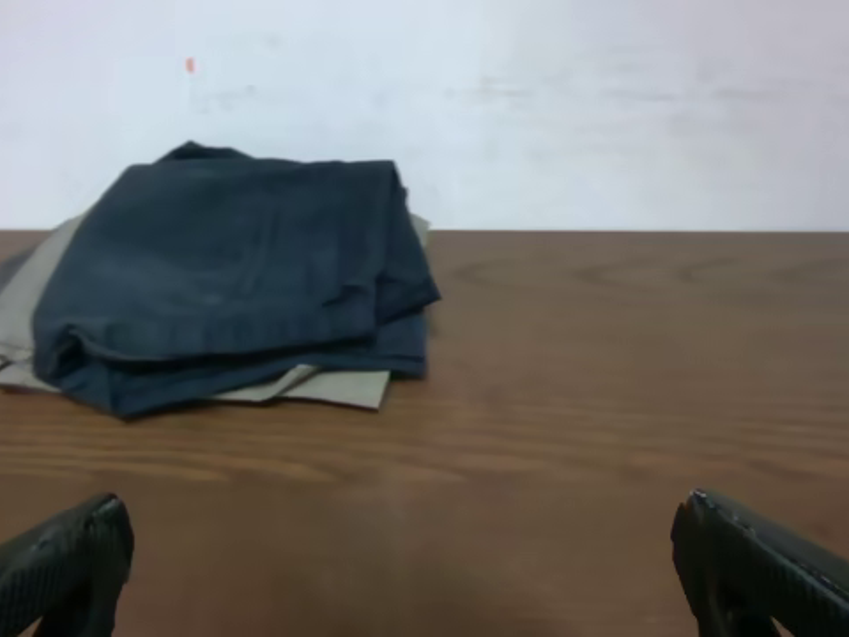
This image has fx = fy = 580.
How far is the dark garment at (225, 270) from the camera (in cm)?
38.6
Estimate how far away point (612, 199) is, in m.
0.60
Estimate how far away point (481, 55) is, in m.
0.53
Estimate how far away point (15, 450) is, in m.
0.33
